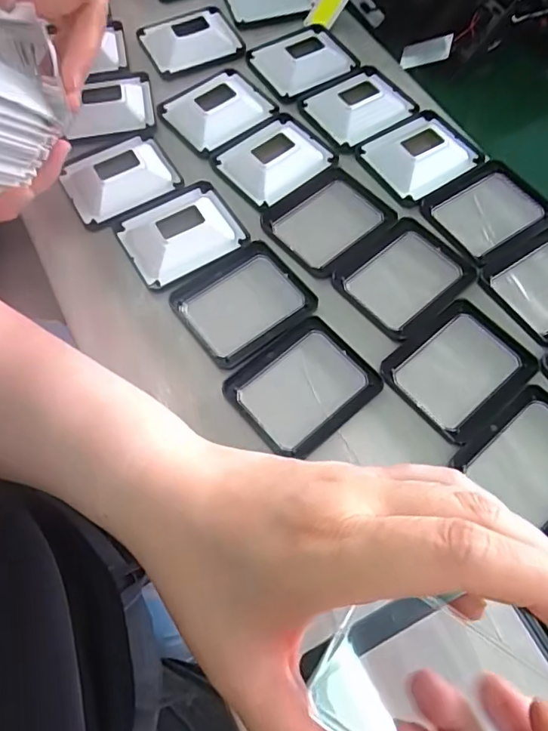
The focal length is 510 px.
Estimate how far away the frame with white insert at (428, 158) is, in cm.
39.1
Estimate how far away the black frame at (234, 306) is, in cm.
34.2
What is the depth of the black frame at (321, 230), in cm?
37.3
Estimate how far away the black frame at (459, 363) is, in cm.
32.1
